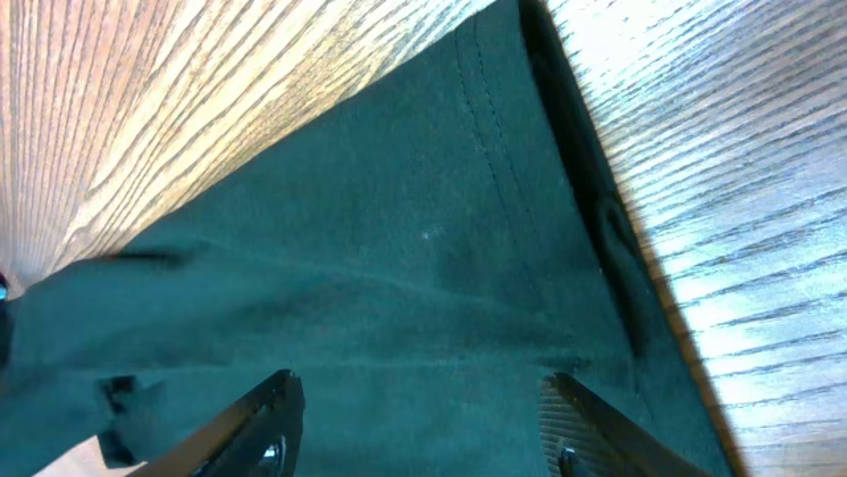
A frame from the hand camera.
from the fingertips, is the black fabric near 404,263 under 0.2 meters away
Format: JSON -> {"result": true}
